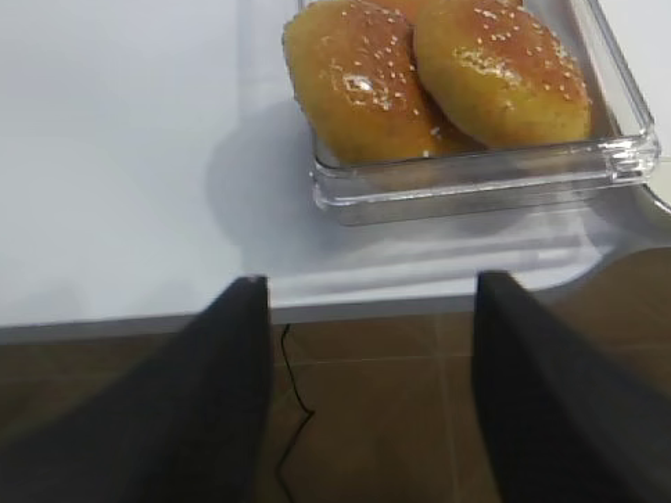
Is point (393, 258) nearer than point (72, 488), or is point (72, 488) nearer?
point (72, 488)

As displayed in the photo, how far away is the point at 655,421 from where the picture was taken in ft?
0.23

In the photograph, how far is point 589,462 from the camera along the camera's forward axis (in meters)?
0.07

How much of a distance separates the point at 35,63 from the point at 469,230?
0.23 m

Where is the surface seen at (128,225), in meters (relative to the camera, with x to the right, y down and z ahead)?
(-0.089, -0.012, 0.297)

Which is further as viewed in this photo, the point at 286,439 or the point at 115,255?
the point at 286,439

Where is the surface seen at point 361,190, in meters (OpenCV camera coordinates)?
(0.009, -0.022, 0.248)

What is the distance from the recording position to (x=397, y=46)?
254 millimetres

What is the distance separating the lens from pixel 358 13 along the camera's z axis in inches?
10.00

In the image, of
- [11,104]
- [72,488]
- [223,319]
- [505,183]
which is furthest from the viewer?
[11,104]

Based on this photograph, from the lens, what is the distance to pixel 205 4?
362 millimetres

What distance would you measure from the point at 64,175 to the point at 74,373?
0.90 meters

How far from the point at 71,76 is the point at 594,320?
988 millimetres

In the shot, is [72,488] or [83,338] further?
[83,338]

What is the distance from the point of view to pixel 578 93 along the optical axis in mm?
248

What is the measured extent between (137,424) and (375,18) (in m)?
0.21

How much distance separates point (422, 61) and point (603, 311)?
99.4 cm

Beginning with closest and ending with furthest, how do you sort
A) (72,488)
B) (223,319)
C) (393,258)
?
(72,488) < (223,319) < (393,258)

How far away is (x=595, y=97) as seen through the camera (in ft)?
0.91

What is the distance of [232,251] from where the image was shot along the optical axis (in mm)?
288

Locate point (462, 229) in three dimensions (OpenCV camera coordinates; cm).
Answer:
(5.4, -0.9, 28.6)

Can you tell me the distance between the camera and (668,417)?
73mm
